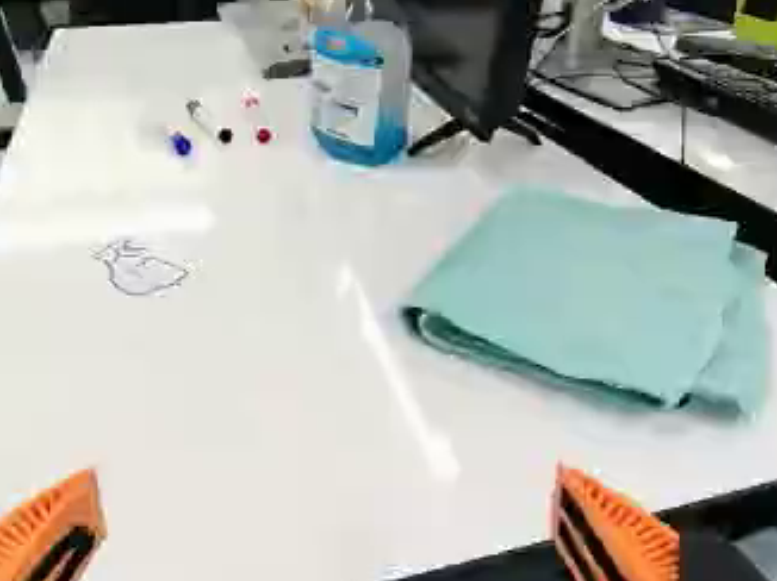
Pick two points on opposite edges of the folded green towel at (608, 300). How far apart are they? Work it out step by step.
Physical size ≈ 21.6 cm
Edges: (429, 269), (765, 327)
Apparent size = √((765 − 429)² + (327 − 269)²) = 341 px
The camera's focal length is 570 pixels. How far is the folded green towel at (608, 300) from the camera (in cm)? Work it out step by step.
Distance = focal length × physical size / apparent size = 570 × 21.6 / 341 = 36.1 cm
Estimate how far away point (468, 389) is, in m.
0.336
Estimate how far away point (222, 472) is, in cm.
28.5
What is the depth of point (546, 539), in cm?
26.1
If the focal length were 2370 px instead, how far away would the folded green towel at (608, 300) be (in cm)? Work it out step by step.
Distance = focal length × physical size / apparent size = 2370 × 21.6 / 341 = 150.1 cm
